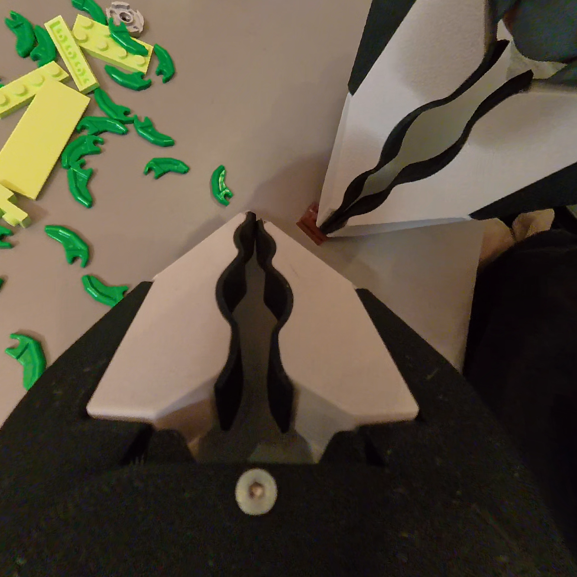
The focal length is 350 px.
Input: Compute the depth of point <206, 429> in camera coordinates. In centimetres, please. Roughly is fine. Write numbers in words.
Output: Seven centimetres
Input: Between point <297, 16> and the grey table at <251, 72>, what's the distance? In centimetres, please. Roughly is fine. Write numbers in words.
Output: Six centimetres
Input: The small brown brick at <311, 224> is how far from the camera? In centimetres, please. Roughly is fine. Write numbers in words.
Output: Seventeen centimetres
